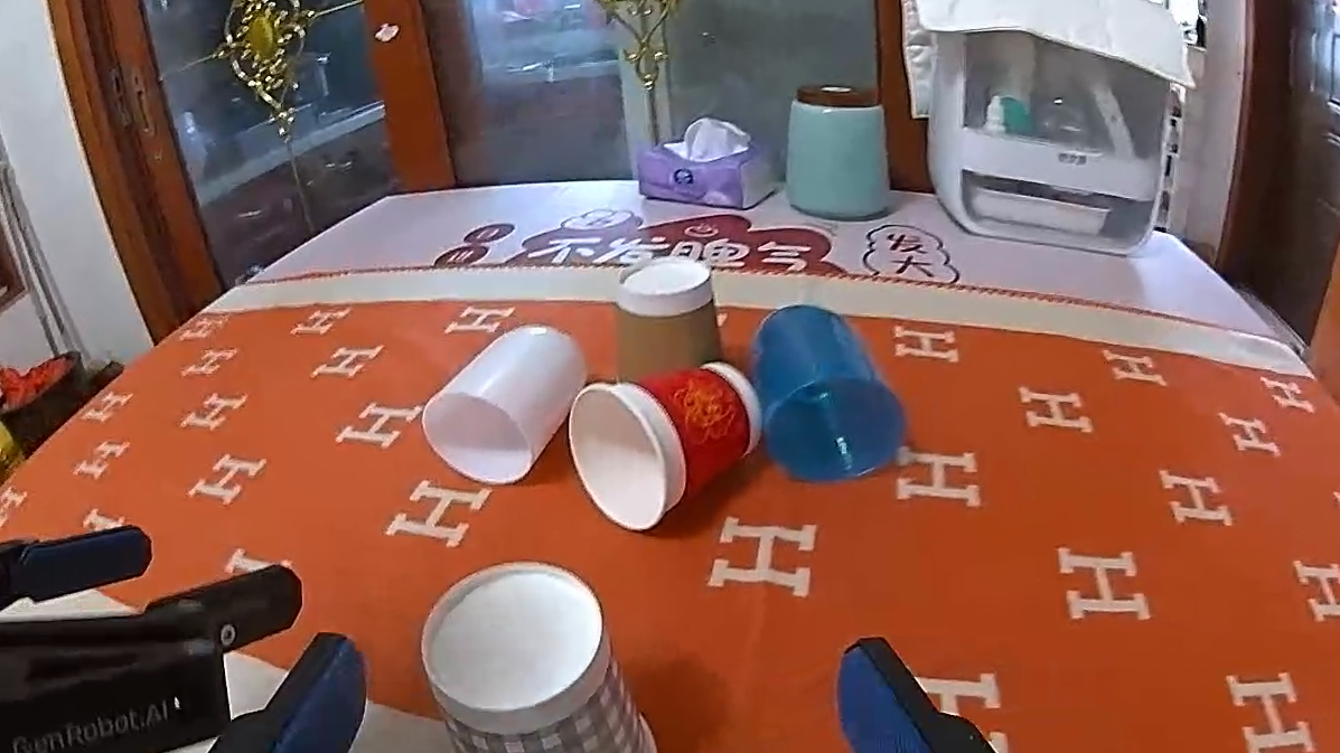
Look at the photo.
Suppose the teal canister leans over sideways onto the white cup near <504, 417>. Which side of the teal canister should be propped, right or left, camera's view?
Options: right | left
left
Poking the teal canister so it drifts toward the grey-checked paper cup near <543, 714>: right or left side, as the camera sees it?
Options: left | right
right
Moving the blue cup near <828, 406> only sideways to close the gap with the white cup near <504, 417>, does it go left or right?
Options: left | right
left
